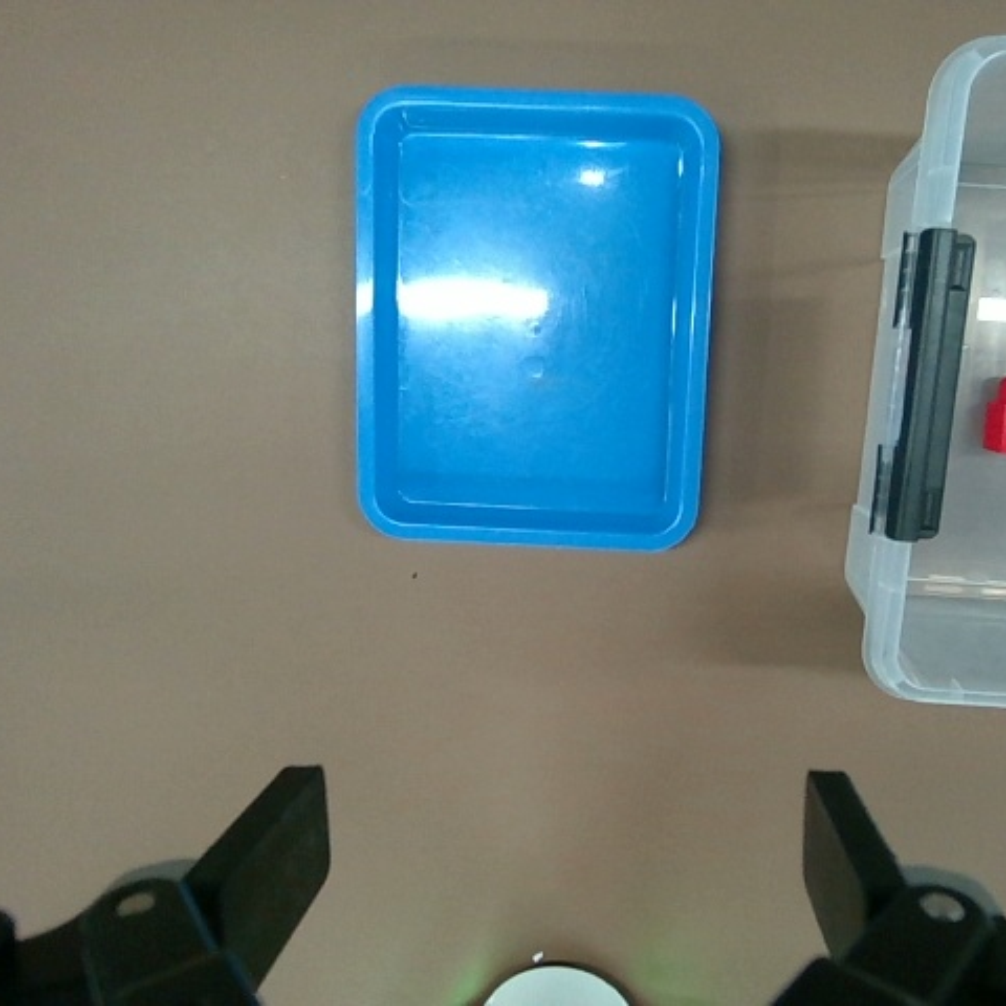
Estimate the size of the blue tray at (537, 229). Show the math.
True size ≈ 32.8 cm
Edges: (525, 540), (540, 92)
Size in the image = √((540 - 525)² + (540 - 92)²) = 448 px
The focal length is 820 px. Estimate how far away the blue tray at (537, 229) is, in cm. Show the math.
Depth = focal length × true size / size in the image = 820 × 32.8 / 448 = 60.0 cm
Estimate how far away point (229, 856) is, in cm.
11.7
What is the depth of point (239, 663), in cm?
68.5
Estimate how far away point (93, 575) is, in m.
0.674
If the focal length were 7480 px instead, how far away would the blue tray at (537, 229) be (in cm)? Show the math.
Depth = focal length × true size / size in the image = 7480 × 32.8 / 448 = 547.6 cm
